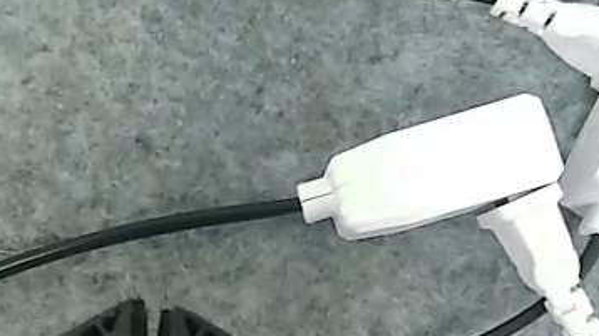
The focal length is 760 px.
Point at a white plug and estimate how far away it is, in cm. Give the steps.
Location: (435, 171)
Edge pixels: (303, 210), (552, 135)
Size in the image = sqrt((552 - 303)^2 + (210 - 135)^2) = 260 px
Actual size ≈ 5.2 cm
Distance = focal length * actual size / size in the image = 760 * 5.2 / 260 = 15.2 cm
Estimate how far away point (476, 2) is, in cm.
19.8
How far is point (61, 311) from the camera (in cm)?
17.6
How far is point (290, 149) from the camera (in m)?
0.19
